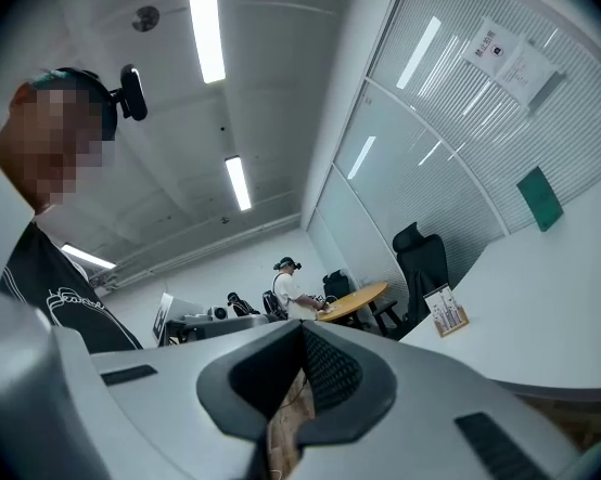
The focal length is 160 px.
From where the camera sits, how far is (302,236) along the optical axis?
4.092m

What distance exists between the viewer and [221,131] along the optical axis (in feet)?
7.338

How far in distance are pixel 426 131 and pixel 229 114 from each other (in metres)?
2.416

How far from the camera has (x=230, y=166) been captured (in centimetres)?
196.1

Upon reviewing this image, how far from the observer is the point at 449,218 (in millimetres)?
953

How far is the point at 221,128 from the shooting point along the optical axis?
2191mm

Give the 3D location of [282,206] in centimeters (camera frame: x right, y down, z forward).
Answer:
(-44.6, -83.4, 400.6)

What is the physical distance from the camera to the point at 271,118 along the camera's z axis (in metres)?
2.305

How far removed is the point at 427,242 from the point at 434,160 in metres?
0.596

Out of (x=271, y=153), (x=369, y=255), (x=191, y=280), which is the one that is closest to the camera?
(x=369, y=255)

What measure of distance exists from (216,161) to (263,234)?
78.22 inches

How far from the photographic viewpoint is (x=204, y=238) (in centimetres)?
388.0

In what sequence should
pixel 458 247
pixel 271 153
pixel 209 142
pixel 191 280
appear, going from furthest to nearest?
pixel 191 280
pixel 271 153
pixel 209 142
pixel 458 247

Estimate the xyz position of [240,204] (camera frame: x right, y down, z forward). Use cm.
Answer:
(-105.8, -62.8, 276.5)

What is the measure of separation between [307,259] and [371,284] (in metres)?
1.846

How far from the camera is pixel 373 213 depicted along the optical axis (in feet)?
5.728

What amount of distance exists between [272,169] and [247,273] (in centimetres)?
238.3

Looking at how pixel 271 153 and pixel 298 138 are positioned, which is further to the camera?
pixel 271 153

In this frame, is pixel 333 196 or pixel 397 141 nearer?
pixel 397 141

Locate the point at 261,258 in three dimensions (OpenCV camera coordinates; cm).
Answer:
(-91.2, 43.5, 381.6)

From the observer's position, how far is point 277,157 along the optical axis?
3090 millimetres

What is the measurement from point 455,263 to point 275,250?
11.295 ft

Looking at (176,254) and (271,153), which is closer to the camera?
(271,153)
